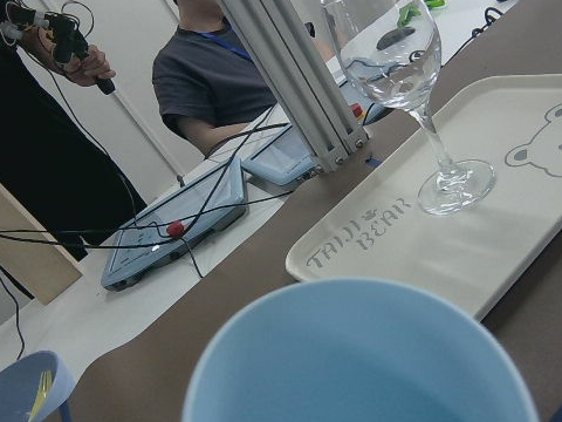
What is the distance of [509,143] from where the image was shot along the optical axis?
0.480 m

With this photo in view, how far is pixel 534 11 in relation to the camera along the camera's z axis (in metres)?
0.686

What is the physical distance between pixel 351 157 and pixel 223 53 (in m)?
1.111

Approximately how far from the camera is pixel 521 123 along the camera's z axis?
19.53 inches

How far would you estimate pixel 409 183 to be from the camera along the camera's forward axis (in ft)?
1.706

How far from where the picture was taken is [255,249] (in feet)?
1.933

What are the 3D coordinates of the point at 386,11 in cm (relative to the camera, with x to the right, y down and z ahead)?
(7.6, -14.3, 38.4)

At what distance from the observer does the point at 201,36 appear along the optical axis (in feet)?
5.442

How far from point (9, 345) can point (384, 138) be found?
0.815 m

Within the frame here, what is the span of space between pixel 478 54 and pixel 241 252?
1.273 ft

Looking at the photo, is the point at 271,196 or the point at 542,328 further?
the point at 271,196

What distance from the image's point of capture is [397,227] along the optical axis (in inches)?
18.62

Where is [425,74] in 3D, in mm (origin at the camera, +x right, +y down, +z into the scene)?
(109, -103, 405)

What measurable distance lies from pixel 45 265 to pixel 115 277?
0.697 feet

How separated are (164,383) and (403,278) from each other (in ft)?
0.758

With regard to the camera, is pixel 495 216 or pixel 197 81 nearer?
pixel 495 216

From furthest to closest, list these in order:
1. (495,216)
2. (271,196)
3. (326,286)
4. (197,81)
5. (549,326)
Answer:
(197,81) > (271,196) > (495,216) > (549,326) > (326,286)

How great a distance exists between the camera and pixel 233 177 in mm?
998

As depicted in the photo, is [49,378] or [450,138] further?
[49,378]

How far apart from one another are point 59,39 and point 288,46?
0.674 m

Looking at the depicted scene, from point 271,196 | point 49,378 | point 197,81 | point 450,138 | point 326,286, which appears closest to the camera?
point 326,286

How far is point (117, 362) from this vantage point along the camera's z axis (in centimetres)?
55.5

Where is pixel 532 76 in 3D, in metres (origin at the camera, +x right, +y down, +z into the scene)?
(0.251, -0.134, 0.529)
